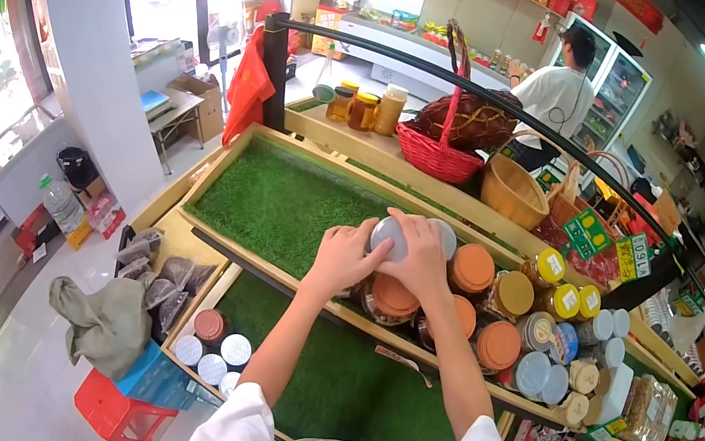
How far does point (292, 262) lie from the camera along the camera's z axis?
2.137 feet

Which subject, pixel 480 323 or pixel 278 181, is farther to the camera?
pixel 278 181

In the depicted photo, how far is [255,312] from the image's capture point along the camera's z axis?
0.93 m

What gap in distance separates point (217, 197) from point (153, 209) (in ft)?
2.14

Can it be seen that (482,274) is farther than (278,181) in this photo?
No

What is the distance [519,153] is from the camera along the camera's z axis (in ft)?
5.28

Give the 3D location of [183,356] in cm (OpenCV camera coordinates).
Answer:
(-50.3, 40.2, 72.8)

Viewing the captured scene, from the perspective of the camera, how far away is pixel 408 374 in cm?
87.4

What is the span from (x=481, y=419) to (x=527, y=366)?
19.4cm

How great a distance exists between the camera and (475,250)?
57.0 centimetres

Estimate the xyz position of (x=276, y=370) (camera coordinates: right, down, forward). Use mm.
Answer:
(-111, 222, 395)

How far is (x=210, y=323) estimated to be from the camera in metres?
0.77

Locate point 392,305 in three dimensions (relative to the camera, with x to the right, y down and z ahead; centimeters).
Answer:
(7.2, 15.0, 51.7)

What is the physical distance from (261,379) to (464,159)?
658mm

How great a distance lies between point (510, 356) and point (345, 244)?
0.39 metres

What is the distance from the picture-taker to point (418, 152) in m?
0.74

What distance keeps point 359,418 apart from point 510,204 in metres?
0.78

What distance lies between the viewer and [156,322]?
2.658ft

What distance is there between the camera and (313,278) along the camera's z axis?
44.6cm

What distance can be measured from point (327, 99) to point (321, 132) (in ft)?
0.46

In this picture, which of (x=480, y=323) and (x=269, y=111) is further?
(x=269, y=111)
